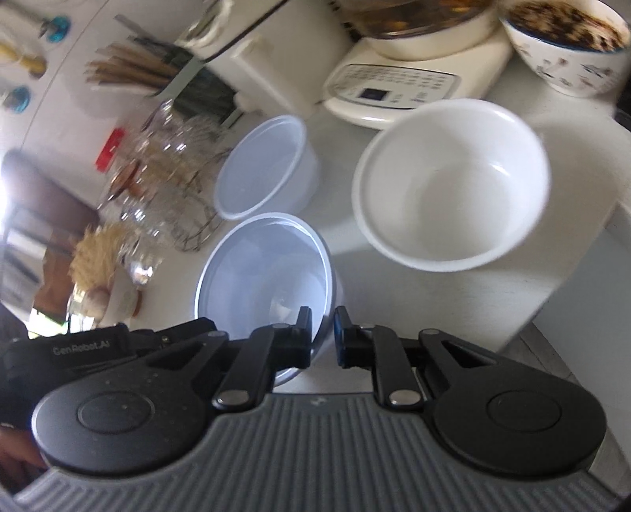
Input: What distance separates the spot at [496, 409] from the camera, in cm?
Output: 4.6 cm
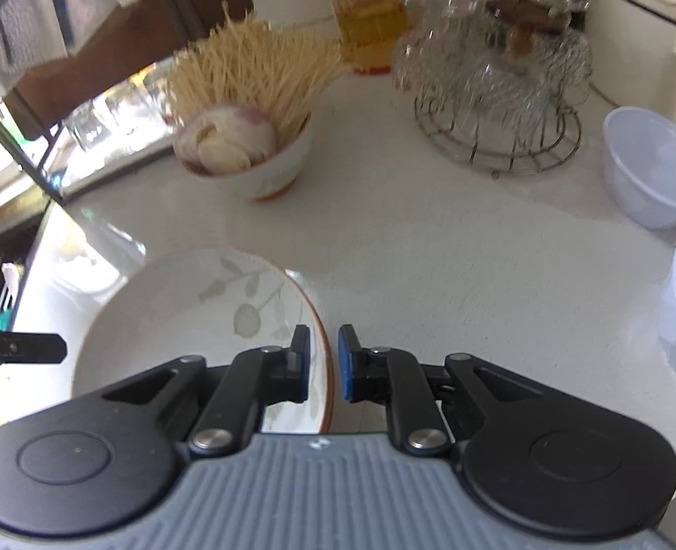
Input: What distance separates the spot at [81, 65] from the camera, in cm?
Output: 31.2 cm
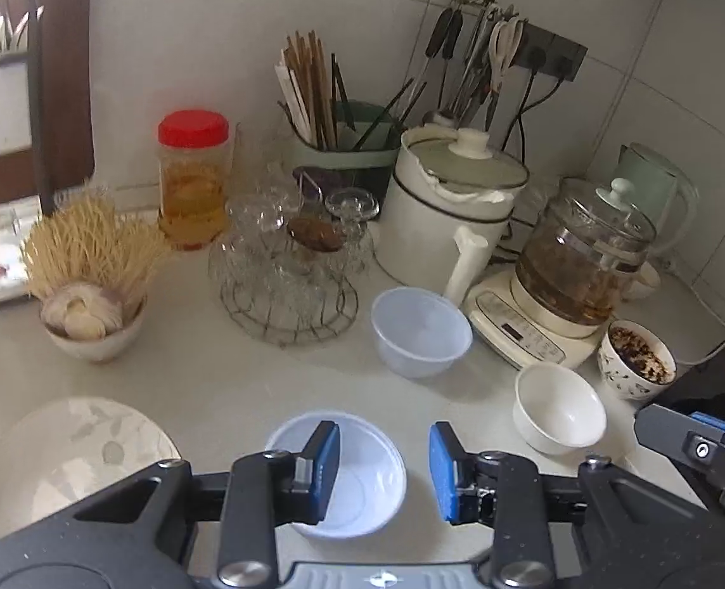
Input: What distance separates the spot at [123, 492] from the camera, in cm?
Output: 8.0 cm
